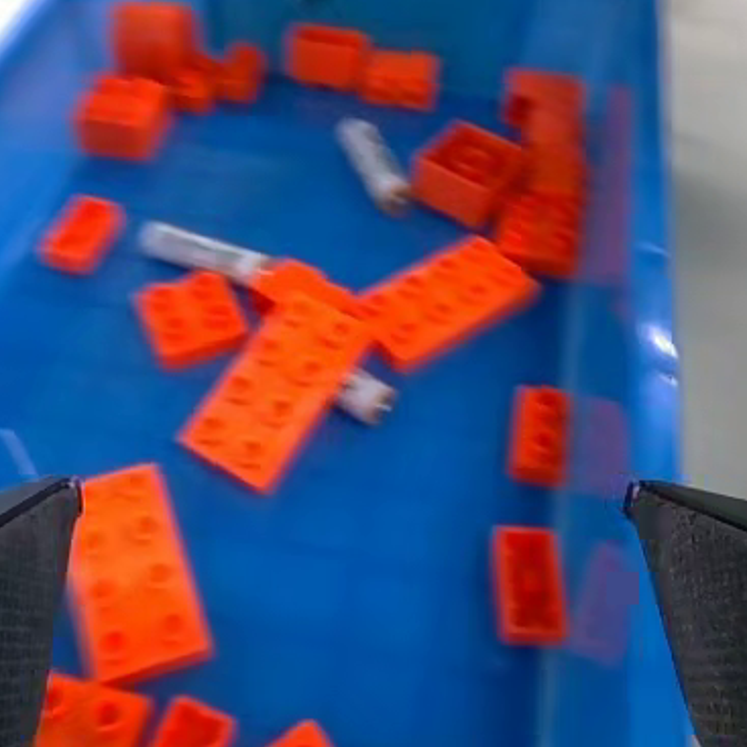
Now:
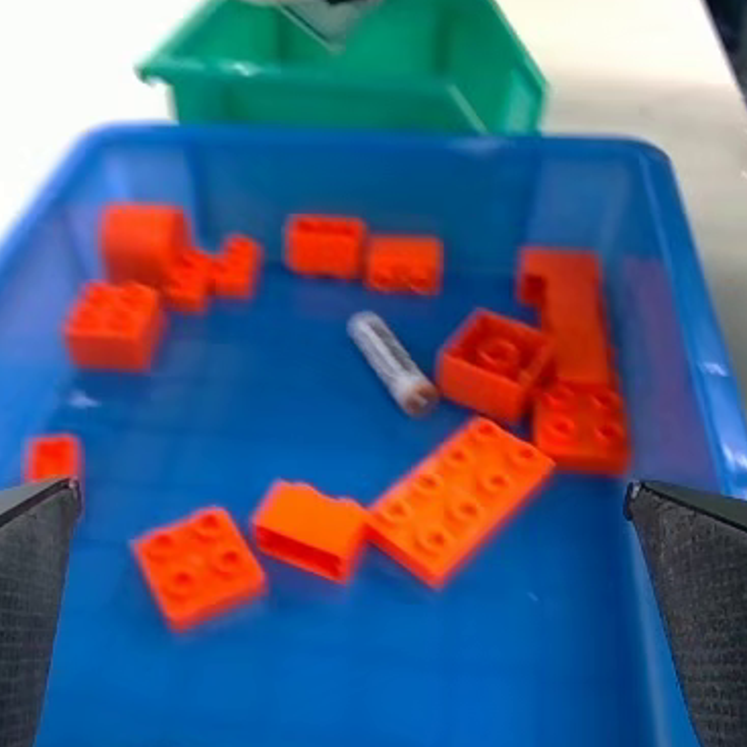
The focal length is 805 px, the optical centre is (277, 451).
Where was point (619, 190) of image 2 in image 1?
[613, 16]
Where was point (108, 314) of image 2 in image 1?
[116, 104]
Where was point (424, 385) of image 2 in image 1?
[403, 187]
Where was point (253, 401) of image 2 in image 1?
[245, 194]
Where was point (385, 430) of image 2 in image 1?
[363, 226]
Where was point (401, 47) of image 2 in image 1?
out of view
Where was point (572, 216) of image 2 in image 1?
[565, 41]
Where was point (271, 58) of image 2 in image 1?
out of view
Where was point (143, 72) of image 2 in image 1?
out of view
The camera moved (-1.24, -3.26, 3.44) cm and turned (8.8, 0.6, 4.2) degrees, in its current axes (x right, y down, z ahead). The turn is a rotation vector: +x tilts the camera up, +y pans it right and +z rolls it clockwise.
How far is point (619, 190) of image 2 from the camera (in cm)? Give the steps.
In image 1: (613, 16)
Lens distortion: too large to triangulate
Estimated depth ≈ 30.7 cm
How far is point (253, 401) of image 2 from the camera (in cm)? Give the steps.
In image 1: (245, 194)
Lens distortion: small
With the camera's turn undone = (245, 194) rotated by (-8.8, -0.6, -4.2) degrees = (224, 328)
Parallax in y = 328 - 401 = -73 px
Pixels from centre = 328 - 451 = -123 px
Depth = (focal length * move down - pixels from centre * move ahead) / parallax = (805 * (-3.26) - (-123) * 3.44) / (-73) = (-2624.3 - (-423.12)) / (-73) = -2201.18 / (-73) = 30.2 cm
